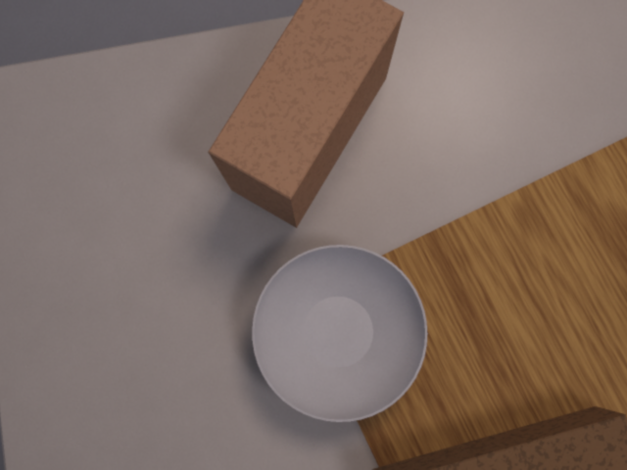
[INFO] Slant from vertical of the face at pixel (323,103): 90°
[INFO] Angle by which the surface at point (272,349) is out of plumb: 43°
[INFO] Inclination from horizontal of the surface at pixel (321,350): 0°
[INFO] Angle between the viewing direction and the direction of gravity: 8°
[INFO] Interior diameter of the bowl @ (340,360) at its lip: 9.6cm
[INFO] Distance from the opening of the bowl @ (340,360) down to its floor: 2.9cm
